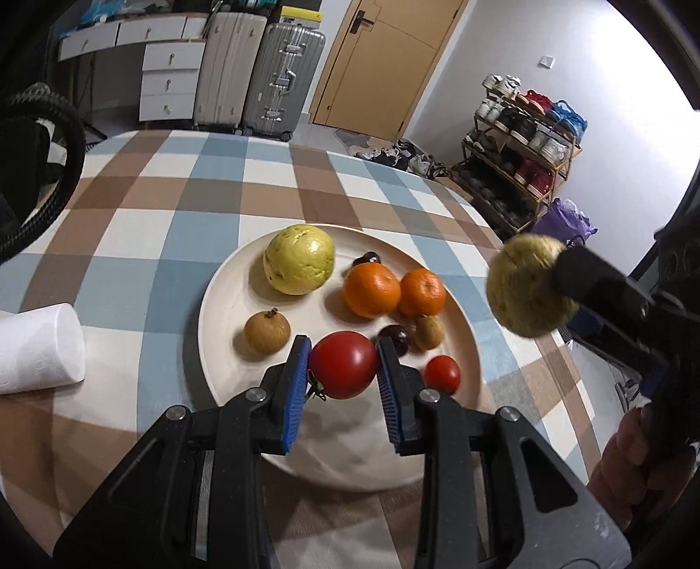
Find the distance between the spot at (374, 165) and the camera. I need it in centimetres. Answer in JSON.
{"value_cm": 51.6}
Can you tell me whether the spot at (339, 410) or the spot at (276, 220) is closer to the camera? Answer in JSON.
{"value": "spot at (339, 410)"}
How far off is the spot at (520, 218) from whoever took this picture? I need it in centimetres. Answer in JSON.
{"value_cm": 154.3}
